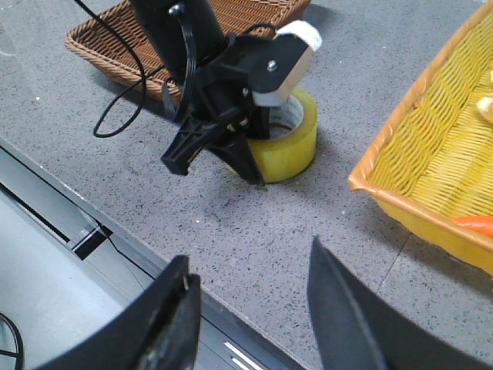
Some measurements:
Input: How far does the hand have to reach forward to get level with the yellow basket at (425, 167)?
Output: 263 millimeters.
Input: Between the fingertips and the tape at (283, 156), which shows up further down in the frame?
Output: The fingertips are further down in the frame.
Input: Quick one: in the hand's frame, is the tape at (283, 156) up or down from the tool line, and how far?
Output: The up/down offset of the tape at (283, 156) from the tool axis, in the tool frame, is 43 millimeters down.
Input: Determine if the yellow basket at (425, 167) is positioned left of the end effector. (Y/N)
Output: N.
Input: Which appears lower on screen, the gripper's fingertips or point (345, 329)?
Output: Point (345, 329) is lower in the photo.
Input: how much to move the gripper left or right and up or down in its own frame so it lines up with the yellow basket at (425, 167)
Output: You'd move 176 millimeters to the right and 55 millimeters down.
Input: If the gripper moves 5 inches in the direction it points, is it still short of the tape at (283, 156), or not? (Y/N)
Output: Y.
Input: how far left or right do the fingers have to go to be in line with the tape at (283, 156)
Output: It's 34 millimeters to the right.
